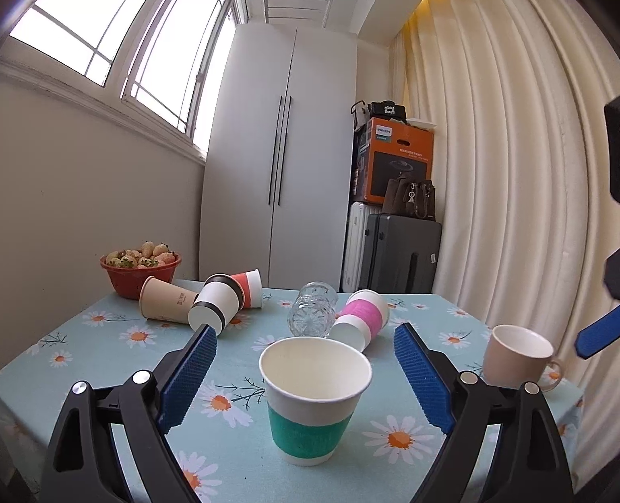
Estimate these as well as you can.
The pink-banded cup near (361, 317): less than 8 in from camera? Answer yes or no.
no

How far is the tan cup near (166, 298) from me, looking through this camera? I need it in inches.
I'd estimate 12.9 in.

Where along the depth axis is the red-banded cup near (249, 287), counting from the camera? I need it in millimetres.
Roughly 424 mm from the viewpoint.

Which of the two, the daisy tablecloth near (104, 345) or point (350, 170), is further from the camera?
Probably point (350, 170).

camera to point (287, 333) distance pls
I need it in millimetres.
About 377 mm.

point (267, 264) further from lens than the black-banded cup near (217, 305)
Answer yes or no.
yes

